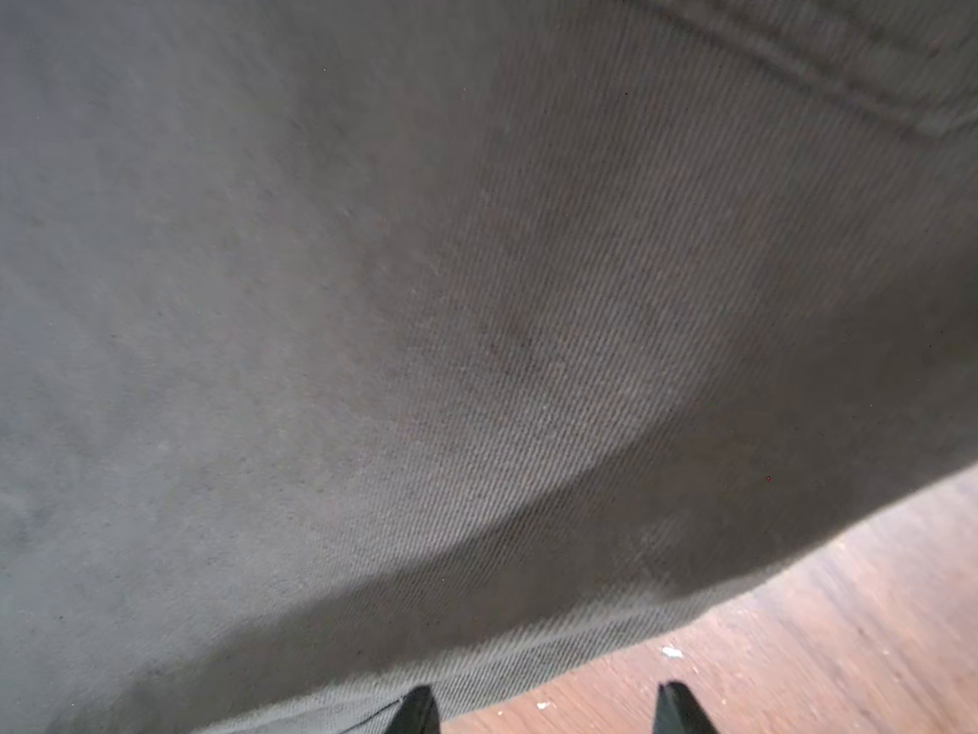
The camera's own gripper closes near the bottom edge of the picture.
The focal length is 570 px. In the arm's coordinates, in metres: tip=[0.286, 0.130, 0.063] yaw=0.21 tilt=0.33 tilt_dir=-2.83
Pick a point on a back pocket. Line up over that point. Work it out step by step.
Back pocket: pixel (922, 4)
Going straight down, the gripper lands at: (630, 542)
Offset right in the image ≈ 0.035 m
Offset up in the image ≈ 0.097 m
Image right, in the arm's axes = (cos(yaw), sin(yaw)) = (cos(0.21), sin(0.21)) = (0.978, 0.208)
Image up, in the arm's axes = (-sin(yaw), cos(yaw)) = (-0.208, 0.978)
Move = offset right * image right + offset up * image up = 0.035 * (0.978, 0.208) + 0.097 * (-0.208, 0.978) = (0.014, 0.102) m
New position = tip + move = (0.286, 0.130) + (0.014, 0.102) = (0.300, 0.232) m
Distance to move = sqrt(0.014^2 + 0.102^2) = 0.103 m
Lined up already (within 0.02 m)? 0.103 >= 0.02, so no
